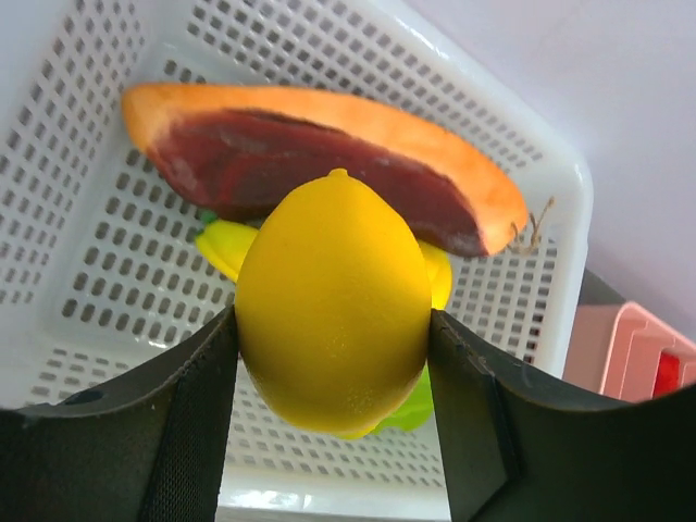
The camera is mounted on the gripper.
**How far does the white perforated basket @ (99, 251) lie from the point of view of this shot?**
roughly 24.6 cm

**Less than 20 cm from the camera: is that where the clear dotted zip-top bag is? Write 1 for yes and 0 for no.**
no clear dotted zip-top bag in view

